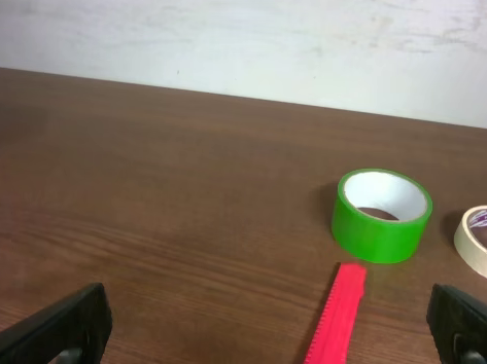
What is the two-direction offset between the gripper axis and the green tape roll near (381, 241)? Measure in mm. 98 mm right, then 106 mm down.
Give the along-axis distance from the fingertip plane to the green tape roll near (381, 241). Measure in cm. About 18.0 cm.
